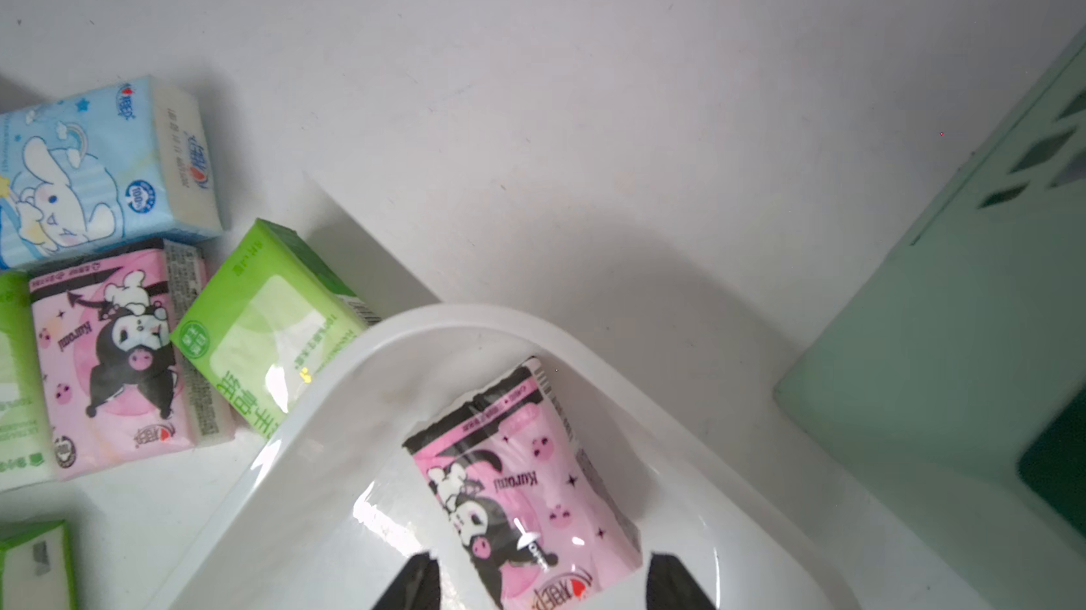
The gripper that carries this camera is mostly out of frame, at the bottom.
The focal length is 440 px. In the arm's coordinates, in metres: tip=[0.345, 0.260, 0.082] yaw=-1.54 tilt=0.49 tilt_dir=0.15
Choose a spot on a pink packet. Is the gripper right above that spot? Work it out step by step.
Pink packet: at (551, 542)
Where the gripper would land: (541, 509)
Offset right in the picture ~ 0.003 m
Offset up in the picture ~ -0.010 m
Picture right, in the arm's axes = (cos(yaw), sin(yaw)) = (cos(-1.54), sin(-1.54)) = (0.031, -1.000)
Picture up, in the arm's axes = (-sin(yaw), cos(yaw)) = (1.000, 0.031)
Move = offset right * picture right + offset up * picture up = 0.003 * (0.031, -1.000) + (-0.010) * (1.000, 0.031) = (-0.010, -0.003) m
Goal = tip + move = (0.345, 0.260) + (-0.010, -0.003) = (0.335, 0.257) m
Distance to move = sqrt((-0.010)**2 + (-0.003)**2) = 0.010 m
Lined up (within 0.02 m)? 0.010 < 0.02, so yes
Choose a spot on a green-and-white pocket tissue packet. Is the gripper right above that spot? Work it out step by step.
Green-and-white pocket tissue packet: at (273, 318)
Where the gripper would land: (541, 509)
Offset right in the picture ~ -0.091 m
Offset up in the picture ~ 0.055 m
Picture right, in the arm's axes = (cos(yaw), sin(yaw)) = (cos(-1.54), sin(-1.54)) = (0.031, -1.000)
Picture up, in the arm's axes = (-sin(yaw), cos(yaw)) = (1.000, 0.031)
Move = offset right * picture right + offset up * picture up = -0.091 * (0.031, -1.000) + 0.055 * (1.000, 0.031) = (0.052, 0.093) m
Goal = tip + move = (0.345, 0.260) + (0.052, 0.093) = (0.397, 0.353) m
Distance to move = sqrt(0.052**2 + 0.093**2) = 0.107 m
Lined up (within 0.02 m)? 0.107 >= 0.02, so no
